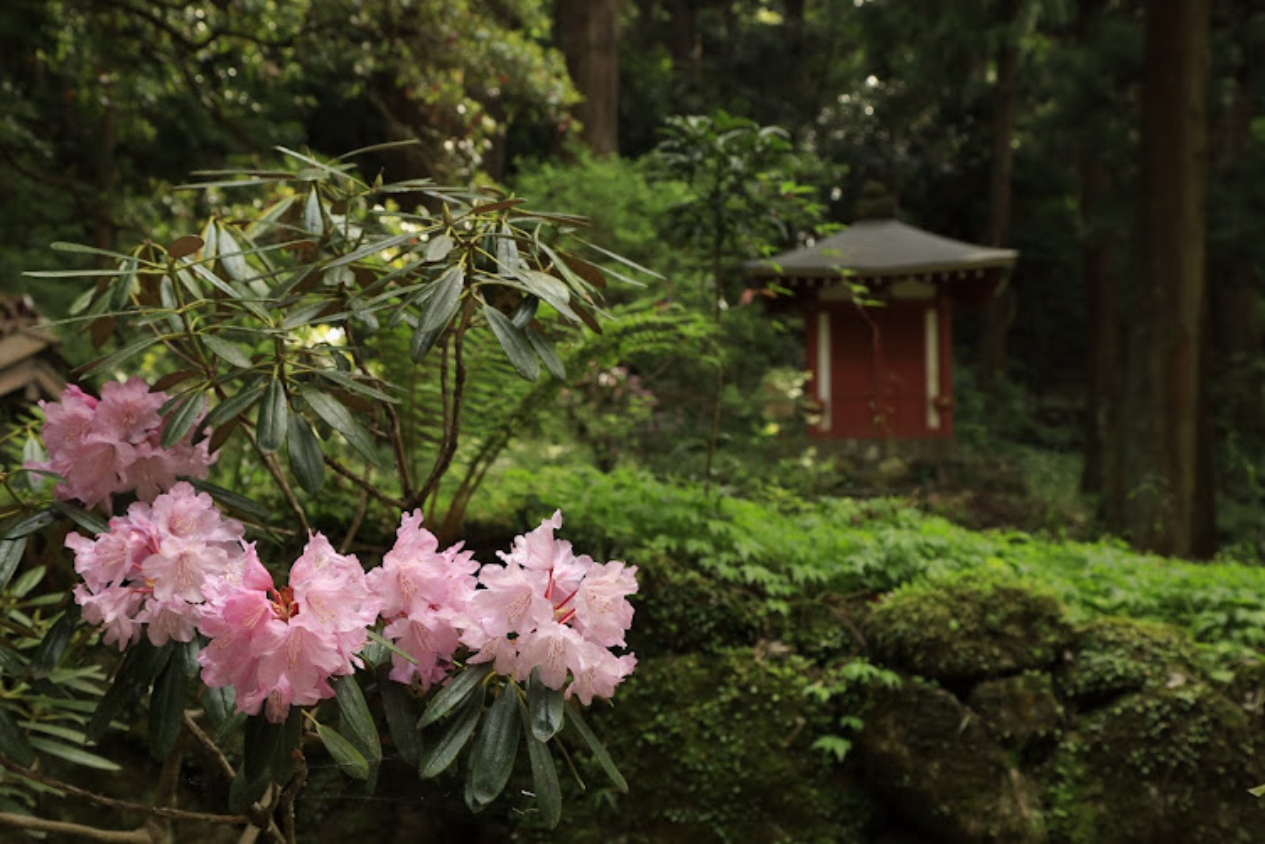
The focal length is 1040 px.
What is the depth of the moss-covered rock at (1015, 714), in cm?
352.5
